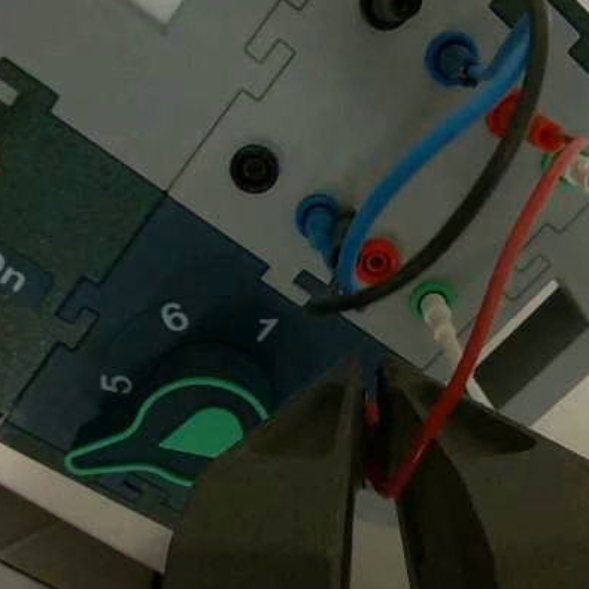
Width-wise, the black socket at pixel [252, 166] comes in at 1.3 centimeters.
